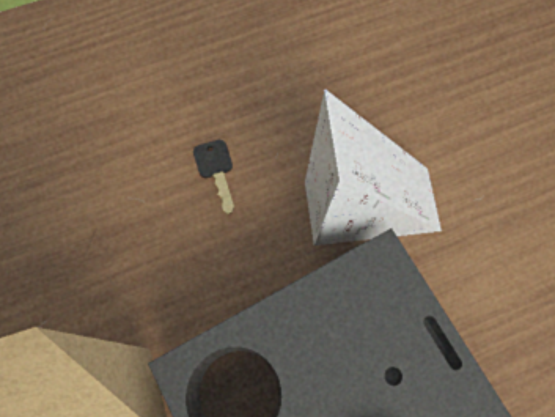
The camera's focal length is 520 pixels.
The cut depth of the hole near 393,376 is 0.009 metres.
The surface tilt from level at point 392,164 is 55 deg.
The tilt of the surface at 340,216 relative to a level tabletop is 90 deg.
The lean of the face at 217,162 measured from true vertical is 89 deg.
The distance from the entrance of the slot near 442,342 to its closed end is 0.012 metres.
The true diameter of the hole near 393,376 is 0.009 metres.
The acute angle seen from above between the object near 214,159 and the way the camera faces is 22 deg.
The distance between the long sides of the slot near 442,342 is 0.006 metres.
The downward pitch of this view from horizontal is 73 deg.
